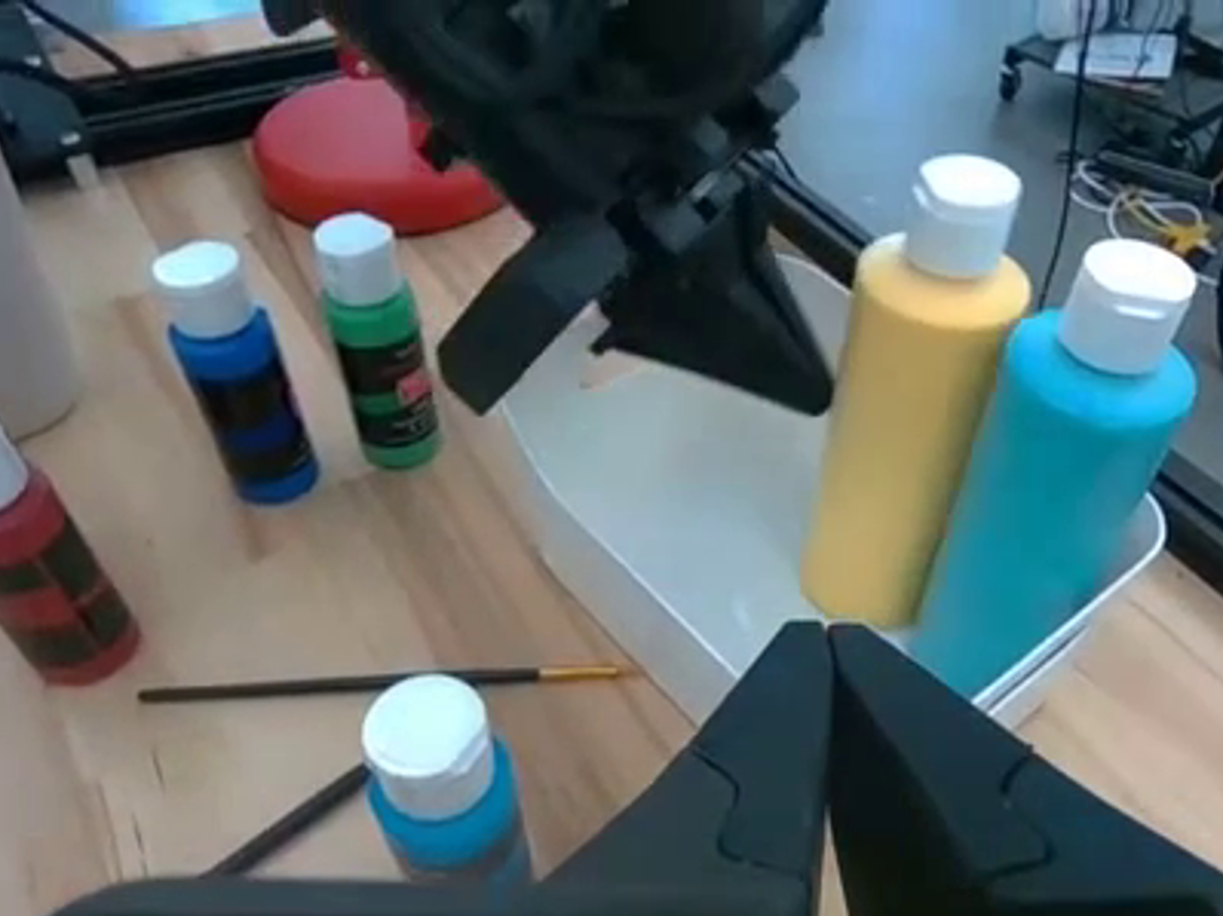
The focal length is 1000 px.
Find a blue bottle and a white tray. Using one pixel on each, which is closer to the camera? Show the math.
Blue bottle: pixel (1095, 384), depth ≈ 24.7 cm
White tray: pixel (672, 464), depth ≈ 42.2 cm
Comparison: 24.7 < 42.2
Answer: blue bottle
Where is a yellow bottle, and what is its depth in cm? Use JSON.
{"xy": [939, 280], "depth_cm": 27.6}
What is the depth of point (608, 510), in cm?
40.2
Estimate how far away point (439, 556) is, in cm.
38.1
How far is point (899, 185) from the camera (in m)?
2.320
